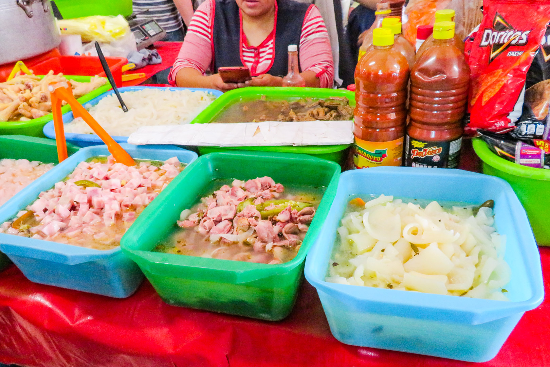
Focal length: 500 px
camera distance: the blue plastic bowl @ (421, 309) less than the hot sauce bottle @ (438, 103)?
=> Yes
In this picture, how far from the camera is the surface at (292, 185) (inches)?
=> About 37.4 inches
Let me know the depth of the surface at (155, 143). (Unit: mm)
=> About 1010 millimeters
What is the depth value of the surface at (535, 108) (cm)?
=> About 73.6 centimeters
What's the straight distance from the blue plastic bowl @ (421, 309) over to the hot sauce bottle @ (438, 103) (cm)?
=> About 33.7 centimeters
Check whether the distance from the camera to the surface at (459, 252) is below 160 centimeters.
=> Yes
